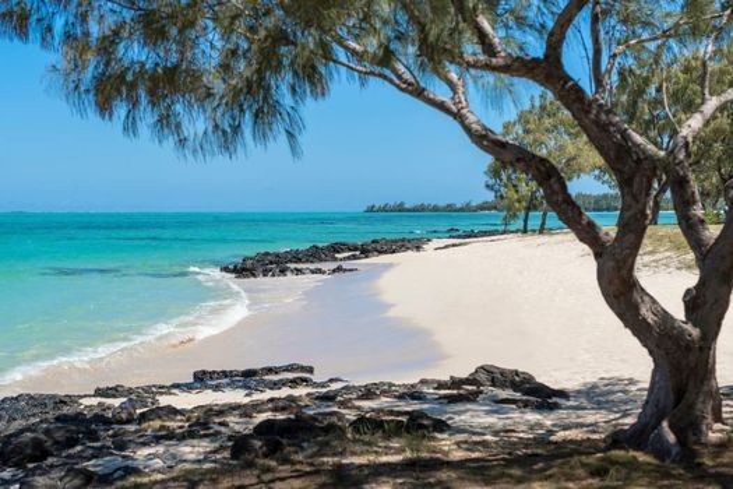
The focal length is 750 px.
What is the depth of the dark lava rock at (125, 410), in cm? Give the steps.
Endpoints: (111, 412), (136, 412)
Physical size ≈ 25.8 cm
Apparent size = 136 − 111 = 25 px
Distance from the camera = focal length × physical size / apparent size = 750 × 25.8 / 25 = 774.0 cm
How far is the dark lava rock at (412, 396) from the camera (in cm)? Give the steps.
Endpoints: (395, 396), (426, 397)
Physical size ≈ 34.0 cm
Apparent size = √((426 − 395)² + (397 − 396)²) = 31 px
Distance from the camera = focal length × physical size / apparent size = 750 × 34.0 / 31 = 822.6 cm
